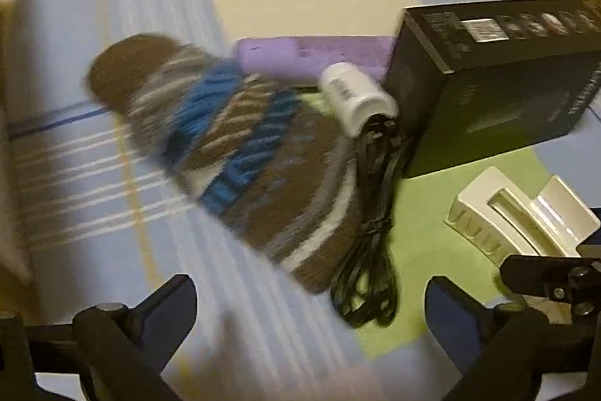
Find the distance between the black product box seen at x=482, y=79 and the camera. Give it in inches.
8.0 inches
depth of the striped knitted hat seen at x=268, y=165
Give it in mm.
205 millimetres
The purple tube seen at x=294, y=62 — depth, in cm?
26.3 centimetres
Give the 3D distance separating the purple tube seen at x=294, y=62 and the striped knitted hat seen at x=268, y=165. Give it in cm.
8.1 centimetres
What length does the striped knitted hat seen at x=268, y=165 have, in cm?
13.7 centimetres
